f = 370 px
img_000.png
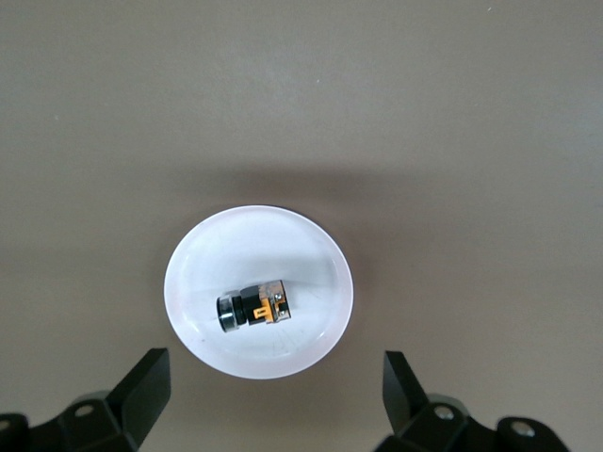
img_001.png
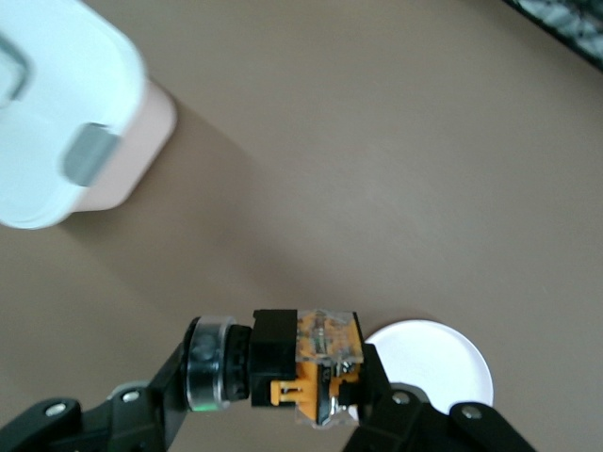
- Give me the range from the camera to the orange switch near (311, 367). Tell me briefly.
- 12.3 cm or so.
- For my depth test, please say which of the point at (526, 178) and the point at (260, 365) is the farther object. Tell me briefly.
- Looks like the point at (526, 178).
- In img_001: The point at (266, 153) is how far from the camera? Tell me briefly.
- Roughly 50.7 cm.
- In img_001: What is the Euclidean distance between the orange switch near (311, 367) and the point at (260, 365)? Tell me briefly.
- 1.7 cm or so.
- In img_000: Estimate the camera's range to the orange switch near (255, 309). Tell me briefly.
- Somewhere near 33.9 cm.
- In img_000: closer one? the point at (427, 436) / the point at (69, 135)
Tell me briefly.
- I'd say the point at (427, 436).
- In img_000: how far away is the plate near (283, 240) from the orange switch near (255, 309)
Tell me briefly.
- Just about 7.1 cm.
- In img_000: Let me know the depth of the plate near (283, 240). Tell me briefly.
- Its depth is about 36.0 cm.
